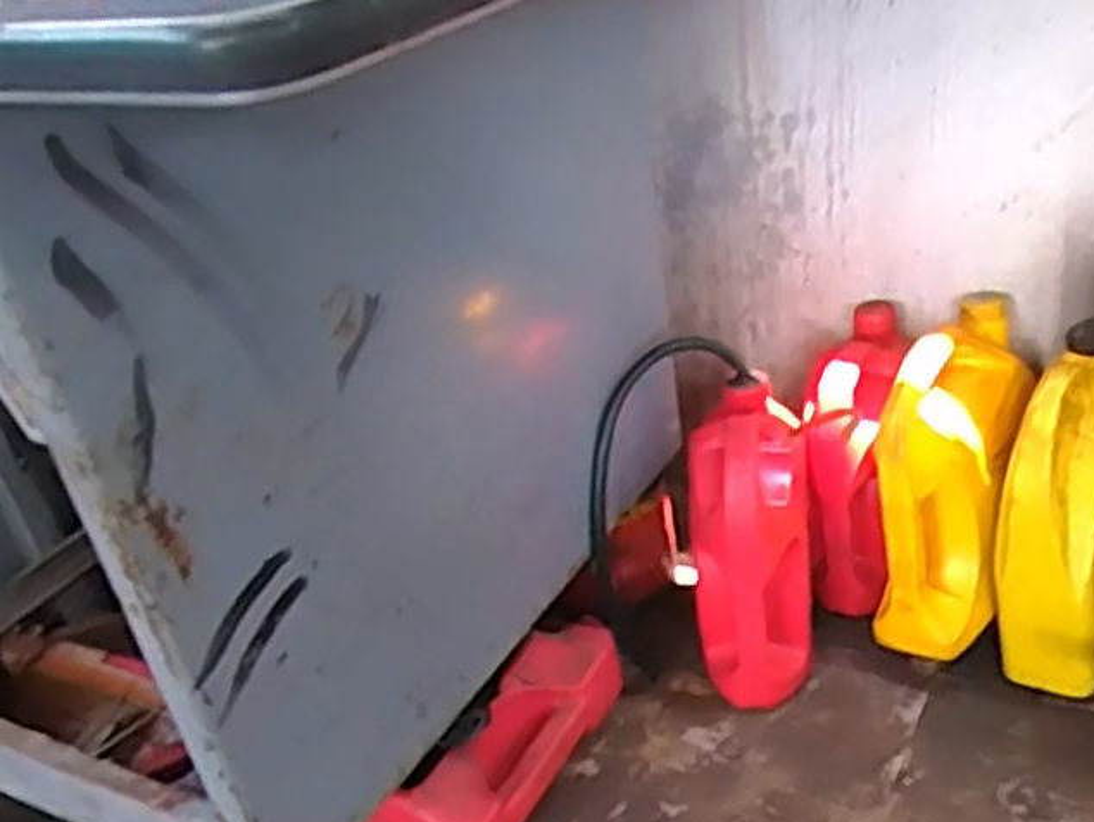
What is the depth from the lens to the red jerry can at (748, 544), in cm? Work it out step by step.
Edges: (743, 382), (756, 711)
Physical size across the view ≈ 33.3 cm
Size in pixels = √((756 - 743)² + (711 - 382)²) = 329 px
Focal length ≈ 1150 px
Distance = focal length × physical size / size in pixels = 1150 × 33.3 / 329 = 116.4 cm
